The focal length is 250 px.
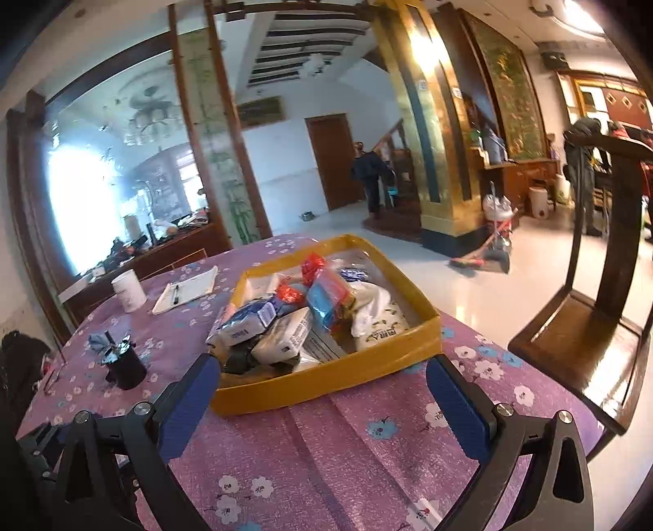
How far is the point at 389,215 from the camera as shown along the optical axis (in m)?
3.156

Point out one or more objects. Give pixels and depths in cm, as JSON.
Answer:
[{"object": "yellow tray", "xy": [327, 386], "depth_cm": 20.0}]

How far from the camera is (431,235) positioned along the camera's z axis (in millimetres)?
2175

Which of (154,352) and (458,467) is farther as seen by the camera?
(154,352)

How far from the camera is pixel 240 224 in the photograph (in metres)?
1.474

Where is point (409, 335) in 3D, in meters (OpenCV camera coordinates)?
(0.071, 0.043, 0.190)

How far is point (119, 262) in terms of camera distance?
3.664ft

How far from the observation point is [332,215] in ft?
15.379

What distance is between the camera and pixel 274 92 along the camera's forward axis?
12.457 ft

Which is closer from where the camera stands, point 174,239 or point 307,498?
point 307,498

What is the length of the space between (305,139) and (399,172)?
214.1 centimetres

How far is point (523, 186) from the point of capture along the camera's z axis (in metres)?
2.224

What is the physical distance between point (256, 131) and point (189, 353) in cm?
479.0

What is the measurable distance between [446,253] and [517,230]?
113.4 cm

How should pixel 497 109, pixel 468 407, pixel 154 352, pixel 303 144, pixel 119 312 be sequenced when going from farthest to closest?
1. pixel 303 144
2. pixel 497 109
3. pixel 119 312
4. pixel 154 352
5. pixel 468 407

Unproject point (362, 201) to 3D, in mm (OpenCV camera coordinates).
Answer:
(874, -1751, 5177)

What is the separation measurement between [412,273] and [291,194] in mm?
3400

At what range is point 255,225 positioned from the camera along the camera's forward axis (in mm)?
1512
